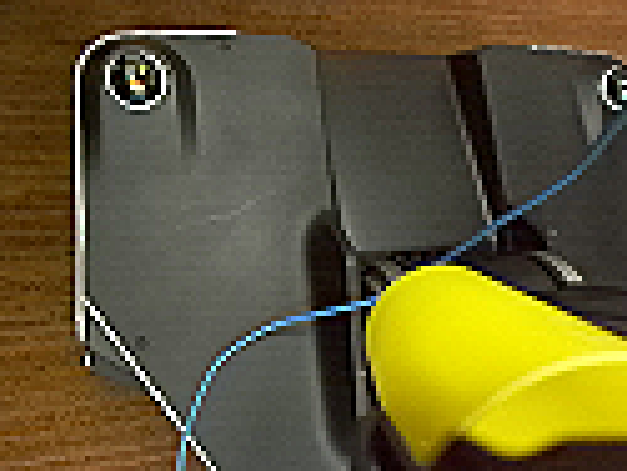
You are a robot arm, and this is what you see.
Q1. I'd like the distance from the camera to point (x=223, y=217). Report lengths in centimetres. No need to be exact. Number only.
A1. 41

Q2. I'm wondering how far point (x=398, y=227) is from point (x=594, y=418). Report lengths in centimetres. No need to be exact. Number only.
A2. 33

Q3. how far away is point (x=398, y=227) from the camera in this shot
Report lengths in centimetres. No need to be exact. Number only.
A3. 48

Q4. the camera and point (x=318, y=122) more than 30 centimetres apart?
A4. Yes.

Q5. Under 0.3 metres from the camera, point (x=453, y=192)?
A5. No.

